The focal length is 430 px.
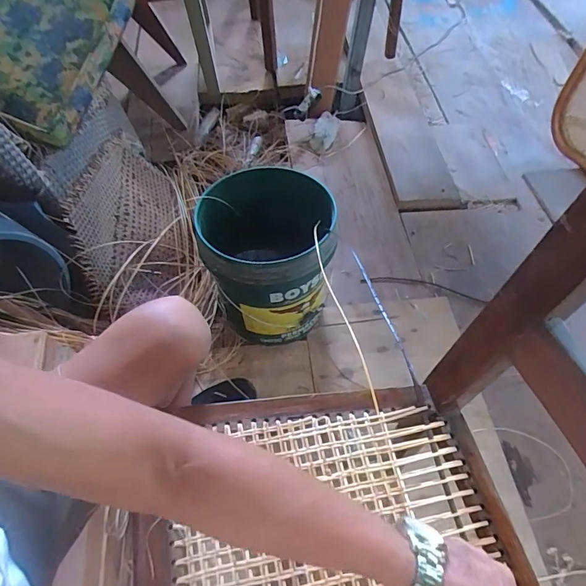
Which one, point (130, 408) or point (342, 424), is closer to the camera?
point (130, 408)

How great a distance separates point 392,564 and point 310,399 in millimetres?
215

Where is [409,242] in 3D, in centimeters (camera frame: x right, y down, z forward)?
(33.6, -14.5, 123.1)

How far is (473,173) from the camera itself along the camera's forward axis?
4.580ft

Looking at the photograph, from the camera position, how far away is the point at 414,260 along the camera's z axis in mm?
1194

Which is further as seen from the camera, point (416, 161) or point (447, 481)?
point (416, 161)

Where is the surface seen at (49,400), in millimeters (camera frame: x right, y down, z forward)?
(-154, 68, 270)

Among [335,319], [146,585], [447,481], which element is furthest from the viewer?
[335,319]

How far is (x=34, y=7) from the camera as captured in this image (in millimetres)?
924

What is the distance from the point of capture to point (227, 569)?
0.432 meters

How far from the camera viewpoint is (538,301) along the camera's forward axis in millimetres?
343

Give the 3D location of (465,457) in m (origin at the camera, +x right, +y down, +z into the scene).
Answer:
(0.201, 0.191, 0.496)

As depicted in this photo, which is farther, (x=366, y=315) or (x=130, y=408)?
(x=366, y=315)

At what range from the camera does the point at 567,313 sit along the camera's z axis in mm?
343

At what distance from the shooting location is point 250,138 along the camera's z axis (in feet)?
5.305

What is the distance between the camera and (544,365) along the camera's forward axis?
1.169 feet

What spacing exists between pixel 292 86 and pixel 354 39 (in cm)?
30.5

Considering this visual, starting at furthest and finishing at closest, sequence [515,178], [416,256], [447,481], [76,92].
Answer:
[515,178] > [416,256] > [76,92] > [447,481]

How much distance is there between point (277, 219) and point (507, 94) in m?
1.179

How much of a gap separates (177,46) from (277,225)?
1.214 m

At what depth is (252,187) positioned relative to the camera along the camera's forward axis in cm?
101.6

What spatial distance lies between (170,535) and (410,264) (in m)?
0.930

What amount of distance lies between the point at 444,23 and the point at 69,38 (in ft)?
5.867
